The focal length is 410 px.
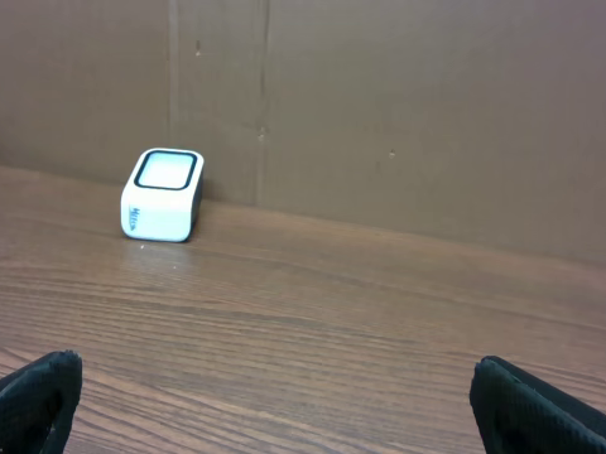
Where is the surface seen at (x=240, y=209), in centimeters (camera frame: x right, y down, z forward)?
(-9.8, -2.6, 63.0)

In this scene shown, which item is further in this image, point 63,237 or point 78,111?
point 78,111

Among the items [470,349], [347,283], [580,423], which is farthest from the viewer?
[347,283]

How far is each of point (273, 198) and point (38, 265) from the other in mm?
330

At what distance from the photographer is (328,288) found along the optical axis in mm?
461

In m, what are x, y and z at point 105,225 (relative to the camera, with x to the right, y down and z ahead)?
(-0.268, -0.002, 0.538)

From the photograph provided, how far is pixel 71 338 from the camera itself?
1.125 ft

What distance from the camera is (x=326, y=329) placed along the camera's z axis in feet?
1.29

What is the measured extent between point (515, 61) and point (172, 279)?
0.48 meters

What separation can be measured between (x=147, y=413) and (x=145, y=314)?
115 mm

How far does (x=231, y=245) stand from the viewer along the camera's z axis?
1.723 feet

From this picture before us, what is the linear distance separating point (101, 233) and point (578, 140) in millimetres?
616

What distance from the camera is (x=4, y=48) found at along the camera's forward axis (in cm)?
62.4

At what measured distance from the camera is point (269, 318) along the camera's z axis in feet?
1.31

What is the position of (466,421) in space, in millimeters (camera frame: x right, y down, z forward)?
(123, 147, 316)

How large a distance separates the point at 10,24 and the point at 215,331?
0.61m

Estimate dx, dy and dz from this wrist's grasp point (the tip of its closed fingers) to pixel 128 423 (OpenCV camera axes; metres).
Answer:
(-0.116, 0.102, 0.182)

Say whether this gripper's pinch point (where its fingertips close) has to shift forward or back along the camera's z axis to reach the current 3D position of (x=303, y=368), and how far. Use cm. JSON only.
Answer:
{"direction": "forward", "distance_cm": 25.0}

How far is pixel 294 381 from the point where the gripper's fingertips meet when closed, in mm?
254

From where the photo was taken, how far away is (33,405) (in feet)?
0.25

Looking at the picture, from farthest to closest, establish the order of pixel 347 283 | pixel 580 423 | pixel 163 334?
pixel 347 283 > pixel 163 334 > pixel 580 423

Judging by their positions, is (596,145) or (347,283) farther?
(596,145)

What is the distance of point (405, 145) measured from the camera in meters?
0.57

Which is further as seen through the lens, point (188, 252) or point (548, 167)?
point (548, 167)

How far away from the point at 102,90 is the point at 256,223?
325 mm

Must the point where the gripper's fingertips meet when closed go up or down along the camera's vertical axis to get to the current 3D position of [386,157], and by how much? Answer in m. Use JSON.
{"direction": "up", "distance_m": 0.132}

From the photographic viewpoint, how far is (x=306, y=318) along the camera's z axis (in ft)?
1.33
